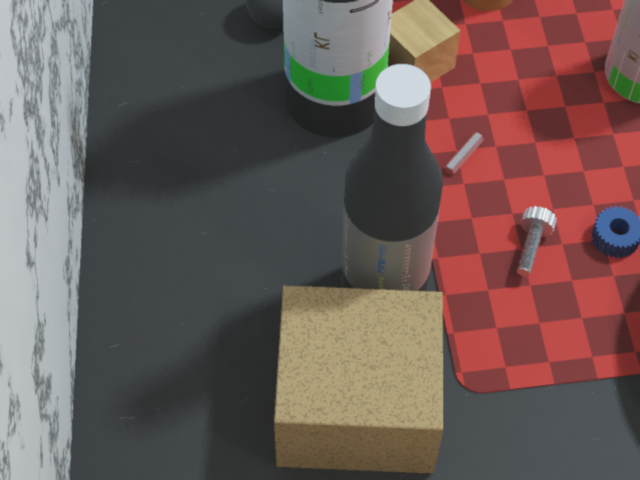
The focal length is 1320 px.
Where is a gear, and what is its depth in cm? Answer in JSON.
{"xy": [613, 240], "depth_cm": 92.6}
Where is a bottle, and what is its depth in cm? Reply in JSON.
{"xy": [392, 191], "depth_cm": 77.5}
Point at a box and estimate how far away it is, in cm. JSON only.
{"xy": [359, 379], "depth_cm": 80.8}
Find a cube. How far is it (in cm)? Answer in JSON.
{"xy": [423, 39], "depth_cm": 98.3}
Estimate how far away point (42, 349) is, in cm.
77.2
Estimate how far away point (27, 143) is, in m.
0.752
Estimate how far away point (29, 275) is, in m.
0.741
